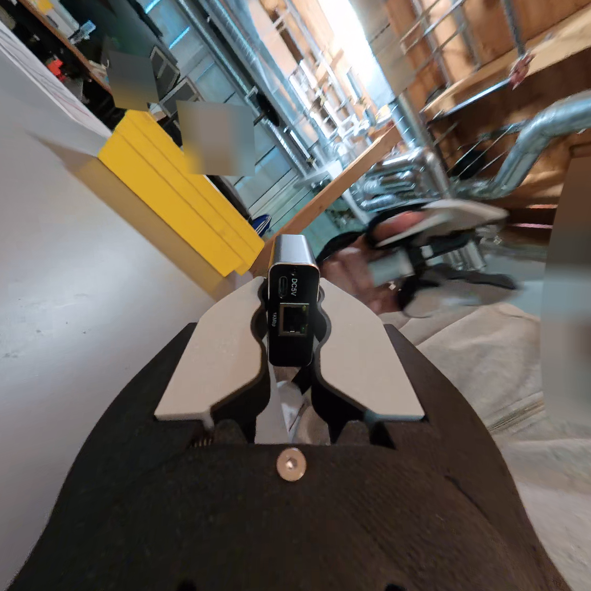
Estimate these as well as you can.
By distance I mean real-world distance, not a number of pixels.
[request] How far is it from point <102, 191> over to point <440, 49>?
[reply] 3657 millimeters
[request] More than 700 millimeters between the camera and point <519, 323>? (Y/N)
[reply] N
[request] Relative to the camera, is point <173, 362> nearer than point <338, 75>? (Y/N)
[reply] Y
